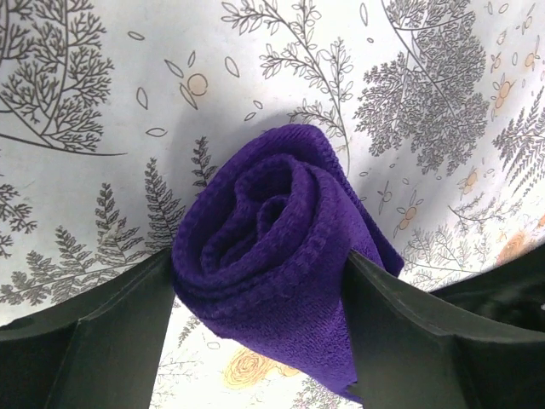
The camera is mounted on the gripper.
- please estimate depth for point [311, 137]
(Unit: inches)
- 5.7 inches.
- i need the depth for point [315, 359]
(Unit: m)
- 0.148 meters.
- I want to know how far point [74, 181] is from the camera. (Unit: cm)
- 11.6 centimeters.
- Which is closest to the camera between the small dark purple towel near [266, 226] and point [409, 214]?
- The small dark purple towel near [266, 226].
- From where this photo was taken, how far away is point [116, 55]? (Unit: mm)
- 108 millimeters.
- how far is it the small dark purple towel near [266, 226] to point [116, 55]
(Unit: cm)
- 7.2 centimeters.
